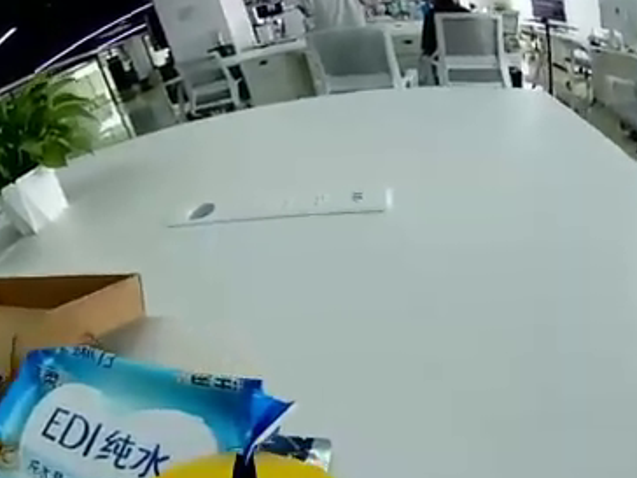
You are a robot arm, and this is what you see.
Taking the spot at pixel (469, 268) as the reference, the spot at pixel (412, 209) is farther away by 9.4 cm.
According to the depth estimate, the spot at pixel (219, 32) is 469.5 cm from the camera.
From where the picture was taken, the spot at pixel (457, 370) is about 23.0 cm away.
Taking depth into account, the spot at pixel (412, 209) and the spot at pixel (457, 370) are 21.2 cm apart.
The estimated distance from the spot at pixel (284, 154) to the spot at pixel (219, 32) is 517.7 cm.
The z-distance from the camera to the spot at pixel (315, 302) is 30.9 cm.
